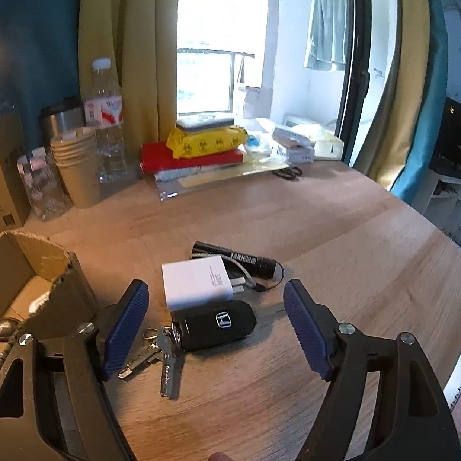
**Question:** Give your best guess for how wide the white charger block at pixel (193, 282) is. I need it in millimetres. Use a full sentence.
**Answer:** For the white charger block at pixel (193, 282), the width is 55 mm.

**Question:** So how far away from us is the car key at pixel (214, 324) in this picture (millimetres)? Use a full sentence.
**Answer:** The car key at pixel (214, 324) appears at a camera distance of 165 mm.

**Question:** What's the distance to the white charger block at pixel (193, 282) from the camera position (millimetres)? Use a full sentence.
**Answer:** The depth of the white charger block at pixel (193, 282) is 187 mm.

